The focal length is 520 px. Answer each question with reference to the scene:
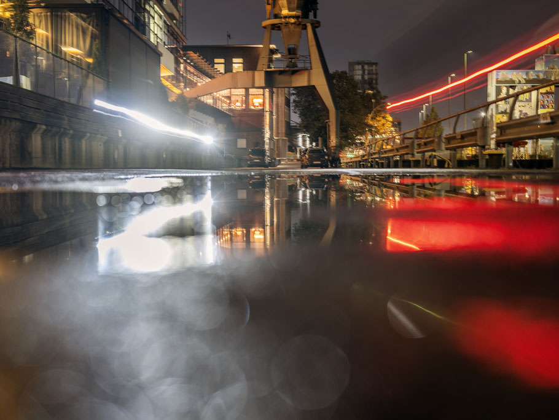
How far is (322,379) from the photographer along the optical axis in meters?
1.22

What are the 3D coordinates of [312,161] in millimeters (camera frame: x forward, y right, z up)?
(37375, 2415, 3501)

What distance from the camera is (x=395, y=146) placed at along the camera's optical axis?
27094 mm

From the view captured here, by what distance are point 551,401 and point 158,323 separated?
42.7 inches

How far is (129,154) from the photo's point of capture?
19.5 meters

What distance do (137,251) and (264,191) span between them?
5.33 meters

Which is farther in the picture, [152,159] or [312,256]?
[152,159]

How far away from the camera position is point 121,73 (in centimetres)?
3444

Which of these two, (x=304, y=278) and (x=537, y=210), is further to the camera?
(x=537, y=210)

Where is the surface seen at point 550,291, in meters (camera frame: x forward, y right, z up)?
(2.06, 1.08, -0.32)

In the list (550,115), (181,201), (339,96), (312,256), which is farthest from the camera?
(339,96)

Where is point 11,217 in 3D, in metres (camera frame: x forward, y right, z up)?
(4.36, -2.25, -0.07)

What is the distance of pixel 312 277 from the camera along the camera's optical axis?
7.37 ft

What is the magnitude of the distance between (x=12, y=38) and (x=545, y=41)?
51.0 m

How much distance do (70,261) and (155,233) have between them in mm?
1067

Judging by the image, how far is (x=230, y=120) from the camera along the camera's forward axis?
255 ft

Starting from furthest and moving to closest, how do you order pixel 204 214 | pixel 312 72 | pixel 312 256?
pixel 312 72 → pixel 204 214 → pixel 312 256

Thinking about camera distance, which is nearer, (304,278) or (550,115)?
(304,278)

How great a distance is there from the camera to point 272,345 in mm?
1418

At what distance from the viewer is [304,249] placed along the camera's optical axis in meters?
2.99

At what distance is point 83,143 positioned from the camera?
598 inches

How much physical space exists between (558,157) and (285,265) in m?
14.2

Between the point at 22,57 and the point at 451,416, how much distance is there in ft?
46.6
